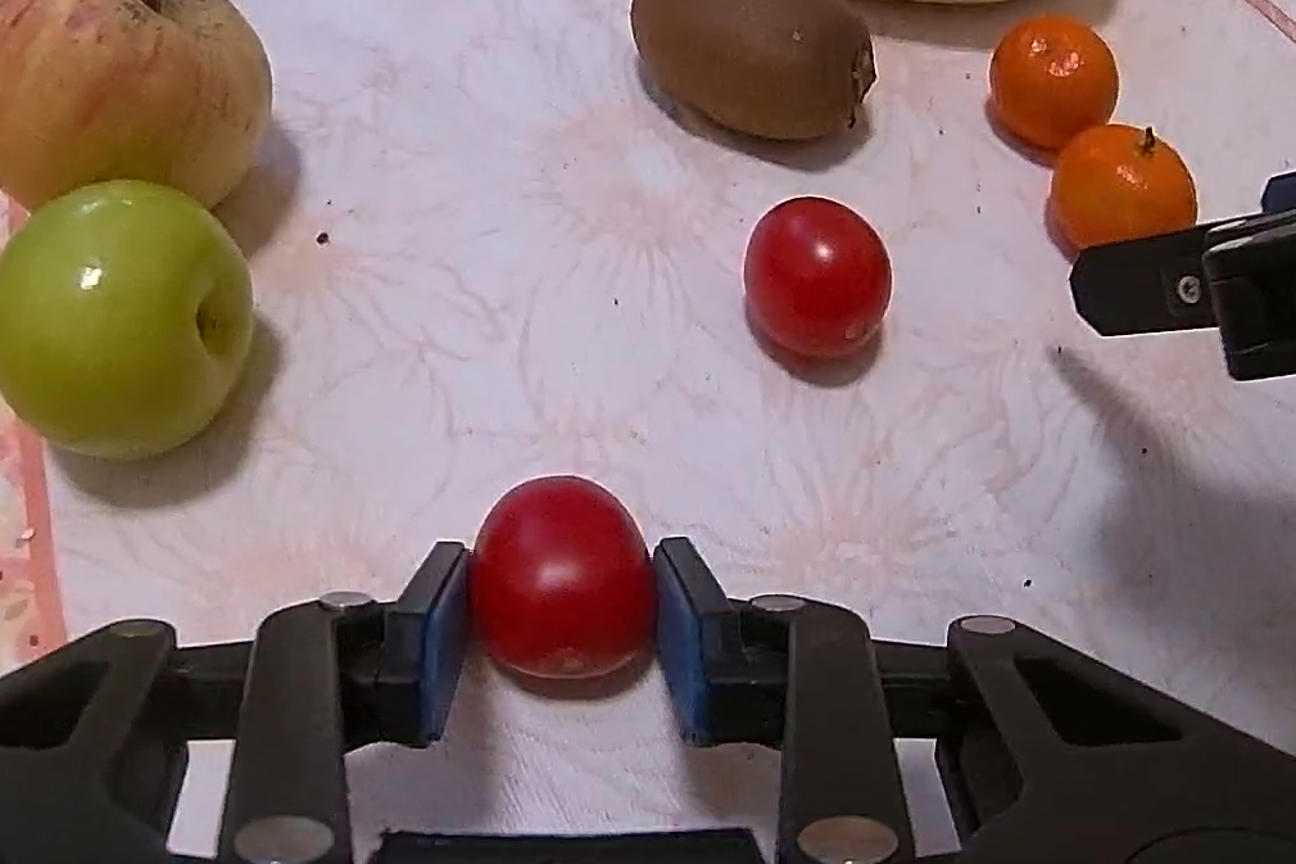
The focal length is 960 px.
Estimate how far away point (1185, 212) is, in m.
0.20
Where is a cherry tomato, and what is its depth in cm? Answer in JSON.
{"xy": [560, 596], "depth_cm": 13.8}
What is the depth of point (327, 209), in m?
0.23
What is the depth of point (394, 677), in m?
0.10
